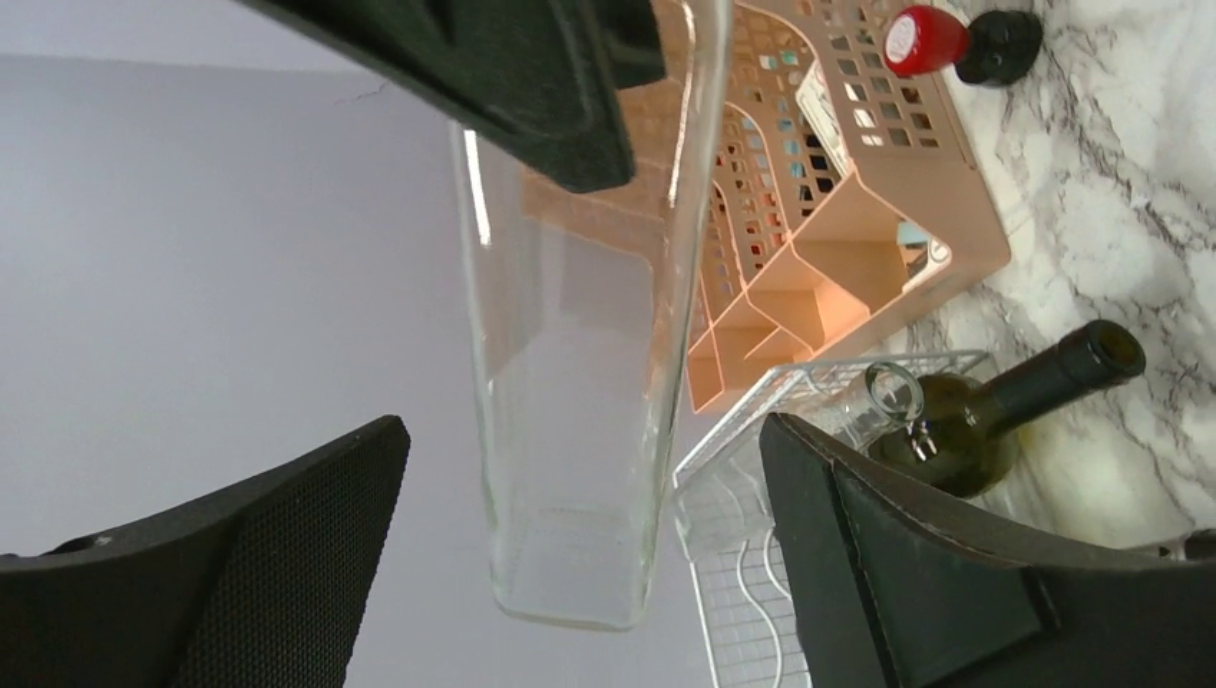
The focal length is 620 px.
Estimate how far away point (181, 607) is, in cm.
7.1
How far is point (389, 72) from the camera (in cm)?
10.2
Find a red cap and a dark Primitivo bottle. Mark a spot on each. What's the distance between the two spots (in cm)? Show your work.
Red cap: pixel (927, 43), depth ≈ 32.9 cm
Dark Primitivo bottle: pixel (951, 450), depth ≈ 33.5 cm
Offset in the image plane ≈ 21.9 cm
Depth offset = 33.5 - 32.9 = 0.6 cm
Straight-line distance = √(offset in the image plane² + depth offset²) = √(21.9² + 0.6²) = 21.9 cm
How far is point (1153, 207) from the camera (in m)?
0.29
